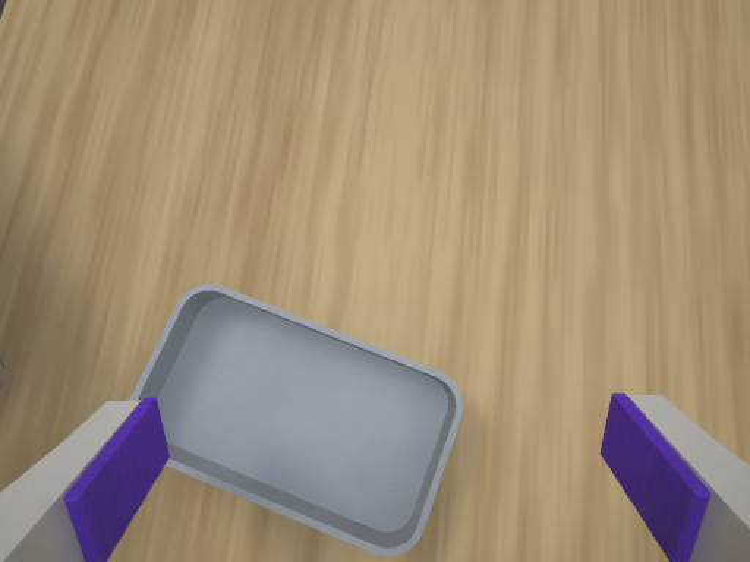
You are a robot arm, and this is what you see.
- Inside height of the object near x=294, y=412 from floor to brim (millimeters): 11
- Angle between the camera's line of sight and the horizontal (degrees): 78
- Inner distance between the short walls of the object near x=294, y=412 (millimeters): 71
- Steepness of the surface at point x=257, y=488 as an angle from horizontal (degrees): 88
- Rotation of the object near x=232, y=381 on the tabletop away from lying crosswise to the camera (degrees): 21
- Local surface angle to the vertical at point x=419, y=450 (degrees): 90
